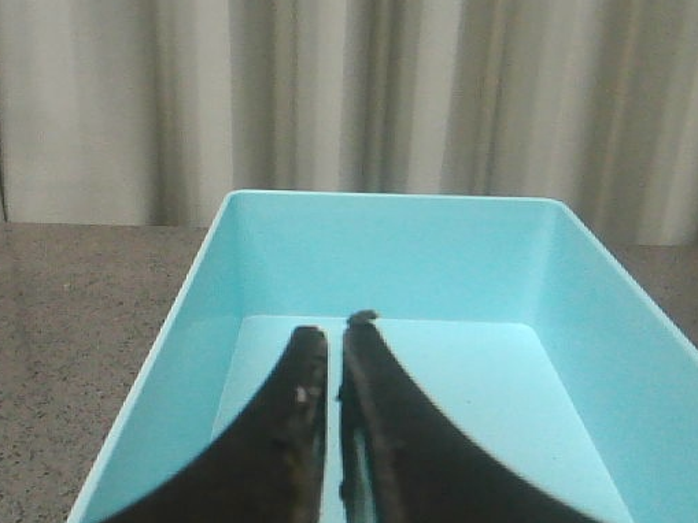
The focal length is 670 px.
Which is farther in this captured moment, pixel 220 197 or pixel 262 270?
pixel 220 197

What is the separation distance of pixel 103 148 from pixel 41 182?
0.246 feet

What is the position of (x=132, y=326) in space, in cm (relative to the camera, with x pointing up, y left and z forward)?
(-4.8, 16.2, 50.7)

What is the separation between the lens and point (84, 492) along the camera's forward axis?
8.60 inches

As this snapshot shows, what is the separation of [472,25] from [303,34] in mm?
158

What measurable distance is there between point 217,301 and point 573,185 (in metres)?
0.41

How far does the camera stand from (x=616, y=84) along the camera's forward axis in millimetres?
649

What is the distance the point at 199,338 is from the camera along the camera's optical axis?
366 millimetres

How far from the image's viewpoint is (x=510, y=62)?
2.153ft

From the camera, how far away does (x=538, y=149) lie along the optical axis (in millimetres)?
677

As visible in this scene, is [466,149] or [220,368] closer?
[220,368]

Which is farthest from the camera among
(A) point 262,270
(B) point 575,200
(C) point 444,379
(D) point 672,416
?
(B) point 575,200

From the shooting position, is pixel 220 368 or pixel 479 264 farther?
pixel 479 264

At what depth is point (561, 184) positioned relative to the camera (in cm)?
68.0

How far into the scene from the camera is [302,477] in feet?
0.22

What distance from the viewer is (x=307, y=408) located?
0.08m

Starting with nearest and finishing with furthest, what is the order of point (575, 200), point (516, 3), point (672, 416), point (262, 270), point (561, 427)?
point (672, 416)
point (561, 427)
point (262, 270)
point (516, 3)
point (575, 200)

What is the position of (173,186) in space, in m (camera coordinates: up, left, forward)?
(0.078, 0.182, 0.695)

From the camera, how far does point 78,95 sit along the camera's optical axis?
24.21 inches

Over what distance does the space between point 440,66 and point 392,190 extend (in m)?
0.14

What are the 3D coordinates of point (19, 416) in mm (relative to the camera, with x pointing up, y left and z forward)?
(-93, 197, 411)

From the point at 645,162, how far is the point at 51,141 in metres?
0.58

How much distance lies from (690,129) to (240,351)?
477 millimetres
